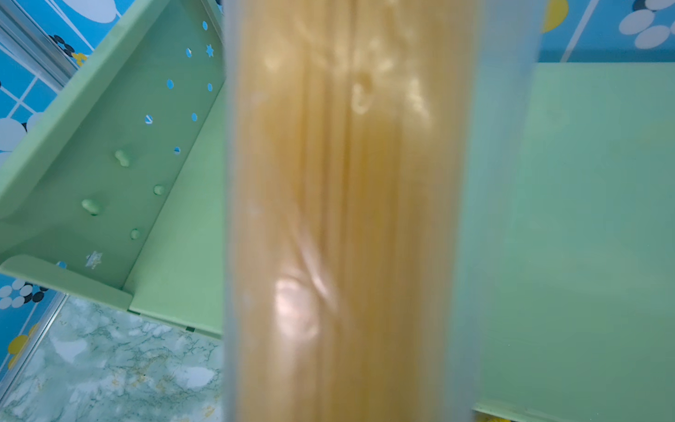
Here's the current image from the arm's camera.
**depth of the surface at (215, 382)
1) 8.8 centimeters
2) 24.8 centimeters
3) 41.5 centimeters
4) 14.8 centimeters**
3

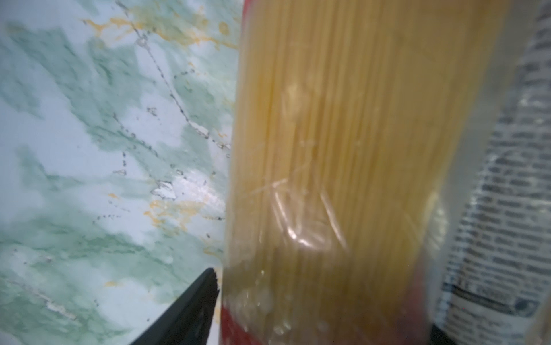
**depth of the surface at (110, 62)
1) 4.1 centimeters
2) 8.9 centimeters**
2

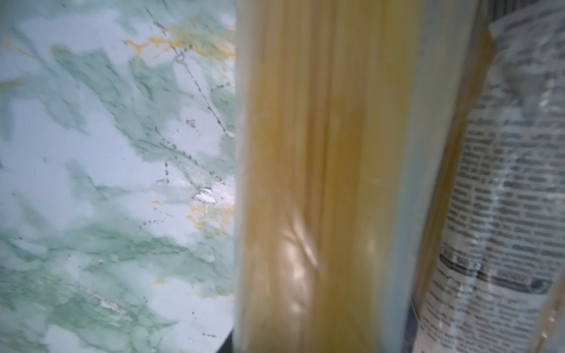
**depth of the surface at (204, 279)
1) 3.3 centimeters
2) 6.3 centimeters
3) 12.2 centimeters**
3

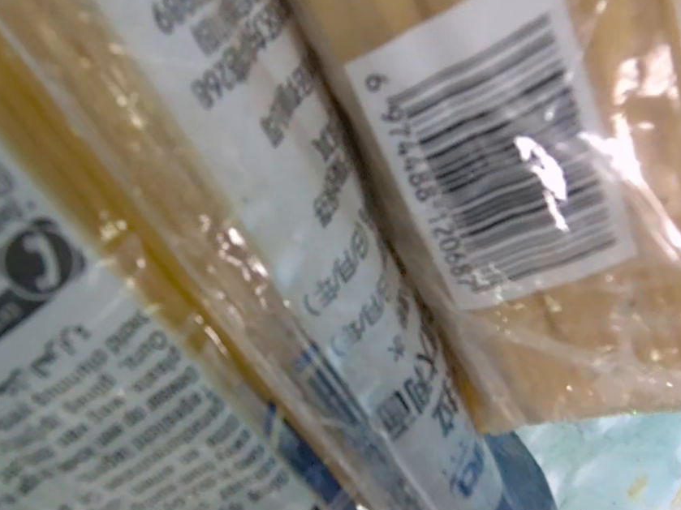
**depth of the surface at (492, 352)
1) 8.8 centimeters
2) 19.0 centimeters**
1

